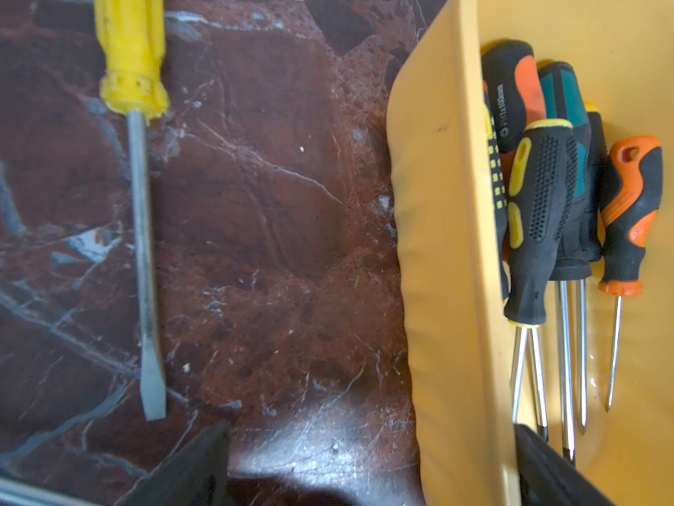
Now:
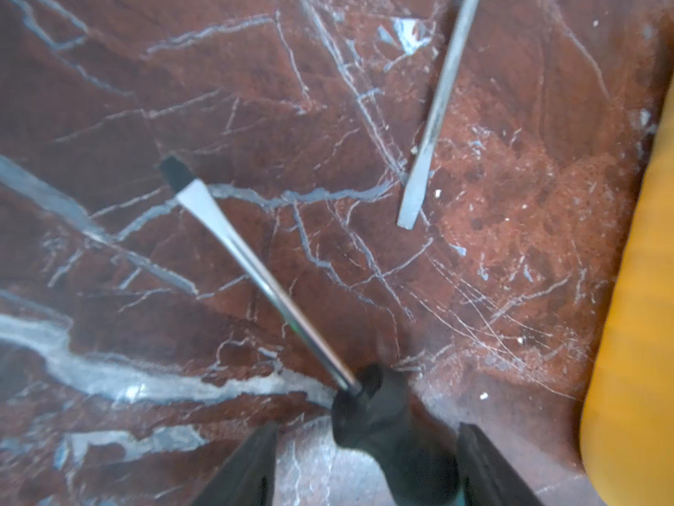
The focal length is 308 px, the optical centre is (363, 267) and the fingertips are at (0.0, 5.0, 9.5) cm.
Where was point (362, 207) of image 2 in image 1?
[98, 425]
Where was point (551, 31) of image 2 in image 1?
[257, 175]
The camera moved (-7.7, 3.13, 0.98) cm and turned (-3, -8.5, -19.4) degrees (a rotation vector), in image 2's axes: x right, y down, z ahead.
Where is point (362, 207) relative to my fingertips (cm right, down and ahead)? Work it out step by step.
Match in image 1: (98, 425)
Lens distortion: small
Without the rotation = (98, 425) rotated by (3, 8.5, 19.4) degrees = (143, 313)
Disparity in x = 143 - 362 = -219 px
Pixels from centre = 143 - 363 = -220 px
Depth = (focal length * move right - pixels from centre * move ahead) / disparity = (308 * (-7.7) - (-220) * 0.98) / (-219) = (-2371.6 - (-215.6)) / (-219) = -2156 / (-219) = 9.8 cm
Right of the camera = (x - centre x) * depth / focal length = (362 - 363) * 9.8 / 308 = 0.0 cm
Down from the camera = (y - centre y) * depth / focal length = (207 - 267) * 9.8 / 308 = -1.9 cm
From the fingertips = (right, down, depth) - fingertips = (0.0, -1.9, 9.8) - (0.0, 5.0, 9.5) = (0.0, -6.9, 0.3) cm
Between the fingers? no
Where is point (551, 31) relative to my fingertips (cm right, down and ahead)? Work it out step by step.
Match in image 1: (257, 175)
Lens distortion: small
Without the rotation = (257, 175) rotated by (3, 8.5, 19.4) degrees = (342, 138)
Disparity in x = 342 - 551 = -209 px
Pixels from centre = 342 - 363 = -21 px
Depth = (focal length * move right - pixels from centre * move ahead) / disparity = (308 * (-7.7) - (-21) * 0.98) / (-209) = (-2371.6 - (-20.58)) / (-209) = -2351.02 / (-209) = 11.2 cm
Right of the camera ~ 6.8 cm
Down from the camera ~ -8.0 cm
From the fingertips = (right, down, depth) - fingertips = (6.8, -8.0, 11.2) - (0.0, 5.0, 9.5) = (6.8, -13.0, 1.7) cm
Between the fingers? no
